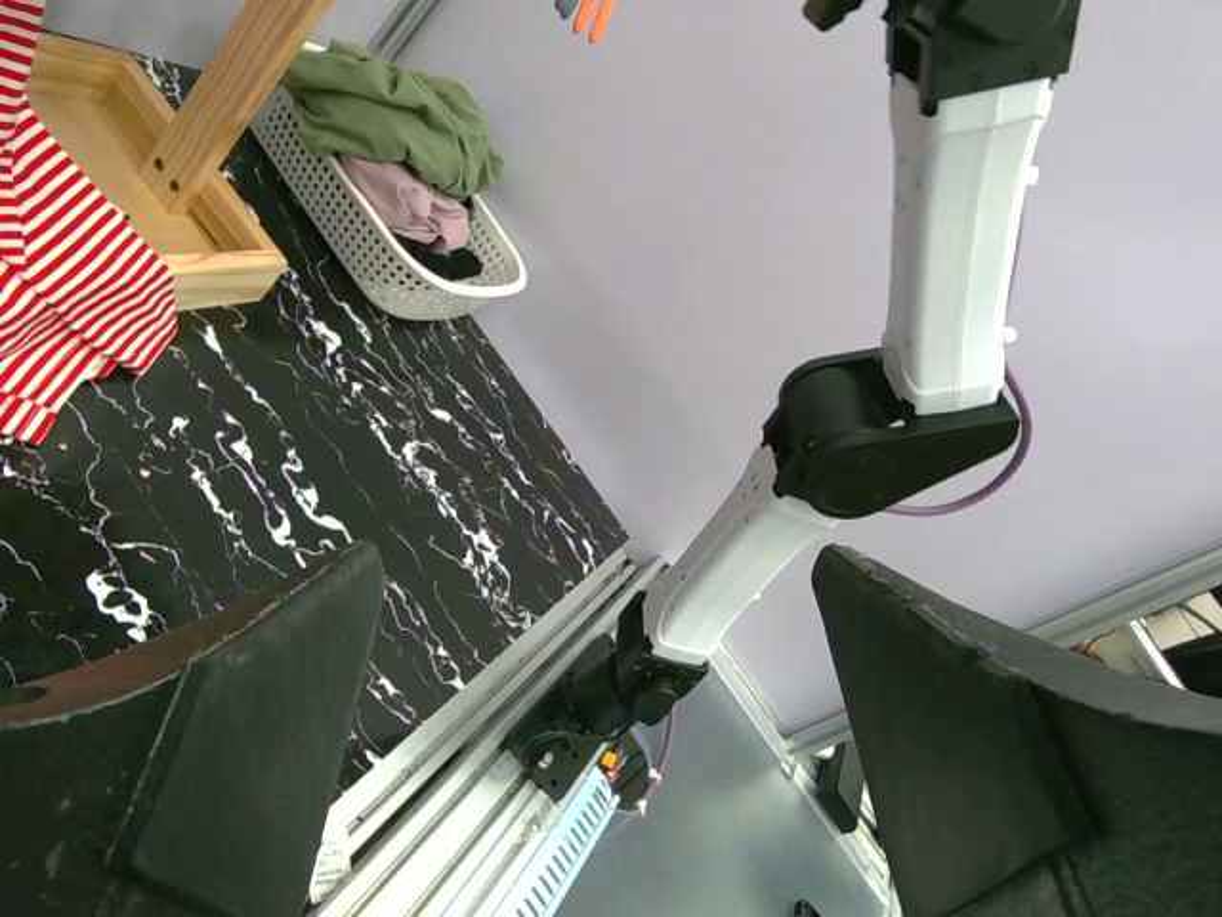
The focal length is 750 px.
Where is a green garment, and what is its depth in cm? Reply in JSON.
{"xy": [367, 106], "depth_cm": 71.5}
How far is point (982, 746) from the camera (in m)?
0.086
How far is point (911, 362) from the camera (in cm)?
42.1
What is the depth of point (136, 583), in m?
0.463
